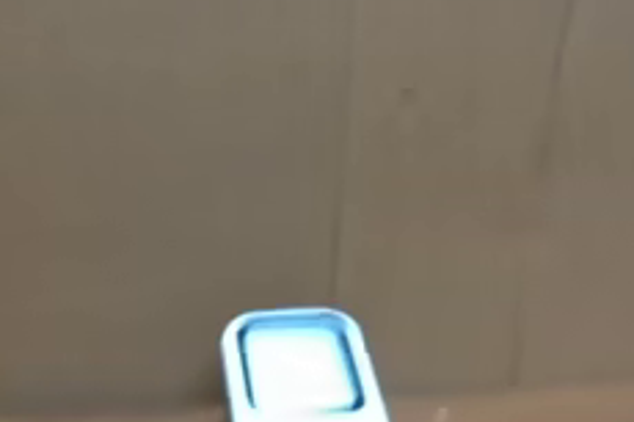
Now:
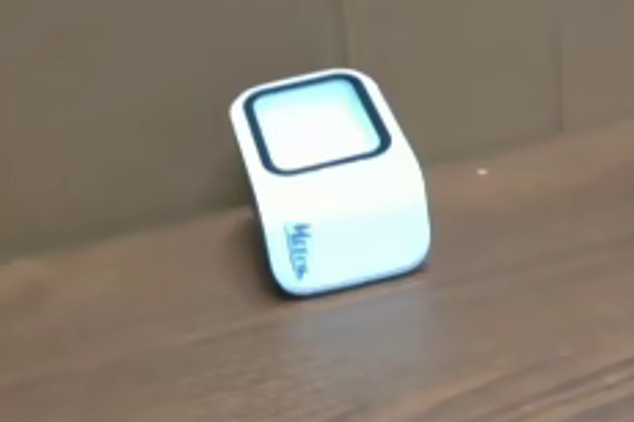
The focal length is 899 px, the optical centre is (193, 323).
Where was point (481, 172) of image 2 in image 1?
[441, 414]
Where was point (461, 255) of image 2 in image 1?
out of view
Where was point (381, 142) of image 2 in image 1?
[357, 398]
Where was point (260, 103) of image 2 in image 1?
[251, 333]
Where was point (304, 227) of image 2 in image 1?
out of view
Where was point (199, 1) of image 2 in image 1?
[209, 222]
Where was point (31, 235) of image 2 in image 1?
[12, 400]
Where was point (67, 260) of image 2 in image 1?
out of view
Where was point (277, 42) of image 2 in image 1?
[273, 268]
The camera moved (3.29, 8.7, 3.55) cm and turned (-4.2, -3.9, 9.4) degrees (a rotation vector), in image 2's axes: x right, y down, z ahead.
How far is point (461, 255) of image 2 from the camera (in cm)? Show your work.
Same point in image 1: out of view, so can't triangulate
Depth ≈ 50.4 cm
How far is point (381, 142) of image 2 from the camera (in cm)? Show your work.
Same point in image 1: (357, 398)
Lens distortion: small
With the camera's turn undone = (357, 398) rotated by (4.2, 3.9, -9.4) degrees = (425, 300)
Shift in y = 300 − 142 = 158 px
Pixels from centre = 300 − 323 = -23 px
Depth = (focal length × move down − pixels from centre × move ahead) ÷ shift = (899 × 8.7 − (-23) × 3.55) ÷ 158 = (7821.3 − (-81.65)) ÷ 158 = 7902.95 ÷ 158 = 50.0 cm
